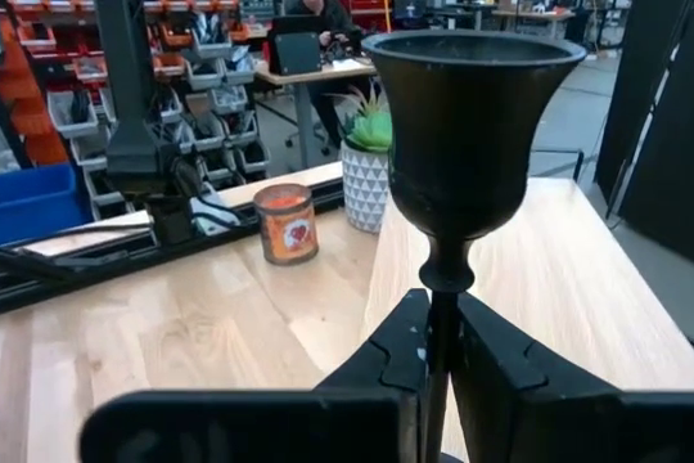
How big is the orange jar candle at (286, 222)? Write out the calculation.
Physical size ≈ 11.1 cm
Edge pixels: (279, 184), (295, 262)
Apparent size = √((295 − 279)² + (262 − 184)²) = 80 px
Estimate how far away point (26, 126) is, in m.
1.988
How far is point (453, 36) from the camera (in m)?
0.095
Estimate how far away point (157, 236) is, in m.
0.570
